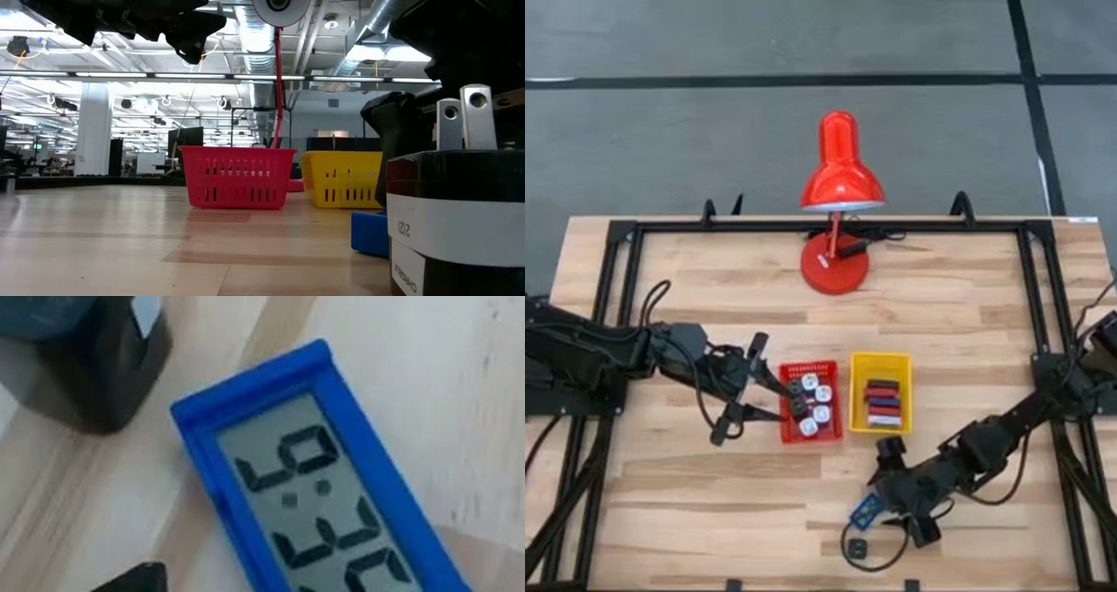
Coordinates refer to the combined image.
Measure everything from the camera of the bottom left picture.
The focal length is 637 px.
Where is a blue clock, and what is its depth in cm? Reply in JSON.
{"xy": [325, 513], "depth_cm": 12.1}
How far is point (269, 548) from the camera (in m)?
0.119
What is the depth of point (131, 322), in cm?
12.4
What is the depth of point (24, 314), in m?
0.108
